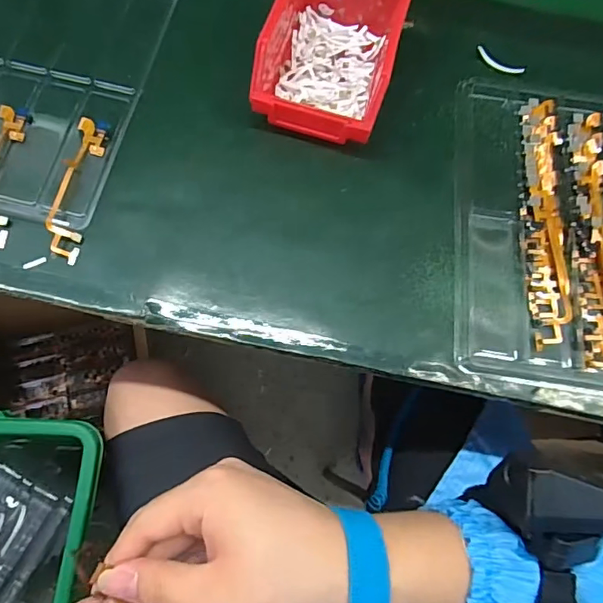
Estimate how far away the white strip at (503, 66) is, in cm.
46.6
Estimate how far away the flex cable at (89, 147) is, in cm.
40.2
